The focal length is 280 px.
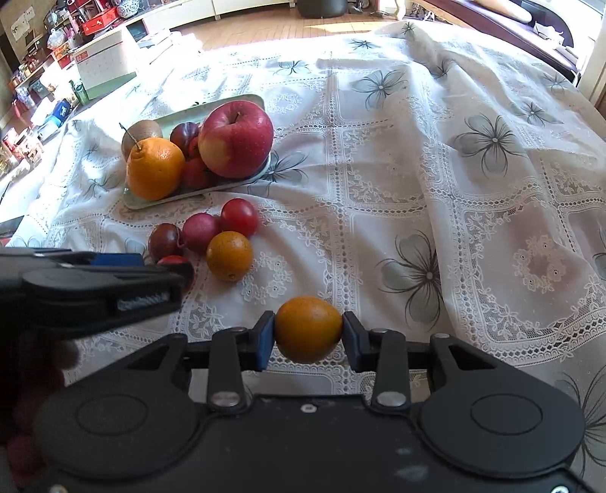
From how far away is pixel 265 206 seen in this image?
0.252 m

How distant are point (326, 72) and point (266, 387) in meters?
0.418

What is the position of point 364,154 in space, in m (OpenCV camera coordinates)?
(0.055, -0.097, 0.276)

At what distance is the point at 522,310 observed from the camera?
0.150m

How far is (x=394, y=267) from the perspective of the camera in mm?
202

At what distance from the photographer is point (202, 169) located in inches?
10.67

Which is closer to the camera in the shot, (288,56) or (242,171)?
(242,171)

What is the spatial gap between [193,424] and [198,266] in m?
0.203

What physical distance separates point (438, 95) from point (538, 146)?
6.00 inches

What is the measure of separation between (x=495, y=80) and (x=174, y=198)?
0.474 metres

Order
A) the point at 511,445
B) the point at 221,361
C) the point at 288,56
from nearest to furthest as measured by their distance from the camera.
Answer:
the point at 511,445 < the point at 221,361 < the point at 288,56

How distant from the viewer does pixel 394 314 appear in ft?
0.635

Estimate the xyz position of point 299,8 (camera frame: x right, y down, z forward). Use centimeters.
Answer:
(-9.2, -187.0, 160.0)

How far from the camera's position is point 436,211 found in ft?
0.641

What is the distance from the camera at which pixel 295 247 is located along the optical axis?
22.7 centimetres

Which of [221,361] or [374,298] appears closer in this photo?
[221,361]

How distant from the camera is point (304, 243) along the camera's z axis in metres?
0.228

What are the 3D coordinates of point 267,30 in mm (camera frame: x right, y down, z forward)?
(-312, -1565, 1555)

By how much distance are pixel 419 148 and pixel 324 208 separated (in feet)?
0.329

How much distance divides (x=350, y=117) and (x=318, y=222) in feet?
0.511

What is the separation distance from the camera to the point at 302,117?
0.316 meters

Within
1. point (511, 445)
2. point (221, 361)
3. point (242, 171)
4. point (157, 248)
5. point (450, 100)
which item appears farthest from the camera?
point (450, 100)
